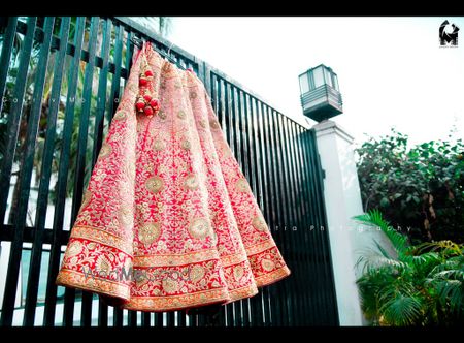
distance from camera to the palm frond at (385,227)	3.27 m
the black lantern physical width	0.29 m
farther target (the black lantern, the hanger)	the black lantern
